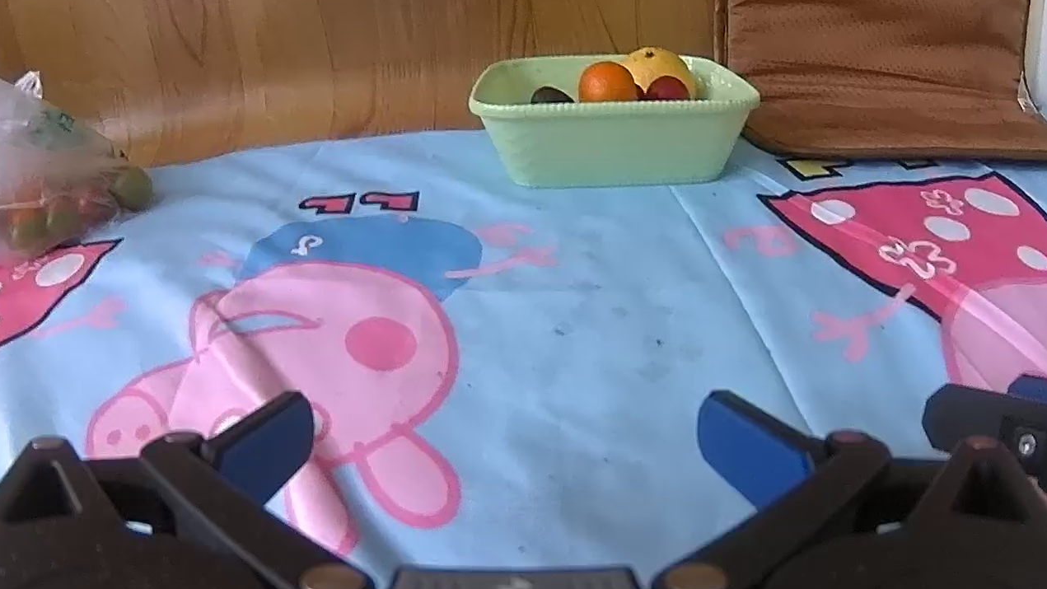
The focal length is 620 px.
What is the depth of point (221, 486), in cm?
7.8
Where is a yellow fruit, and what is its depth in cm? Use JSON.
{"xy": [652, 62], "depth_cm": 40.7}
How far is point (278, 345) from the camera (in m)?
0.243
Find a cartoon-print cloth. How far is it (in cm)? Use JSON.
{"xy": [505, 359], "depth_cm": 22.9}
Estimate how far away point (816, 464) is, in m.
0.089
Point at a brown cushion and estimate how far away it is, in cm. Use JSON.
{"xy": [871, 2], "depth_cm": 44.5}
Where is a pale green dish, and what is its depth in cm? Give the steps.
Pixel: (596, 143)
Opposite edges: (483, 123), (747, 116)
Size in pixels = sqrt((747 - 483)^2 + (123 - 116)^2) = 264 px
True size: about 15.2 cm
Depth = focal length * true size / size in pixels = 620 * 15.2 / 264 = 35.7 cm
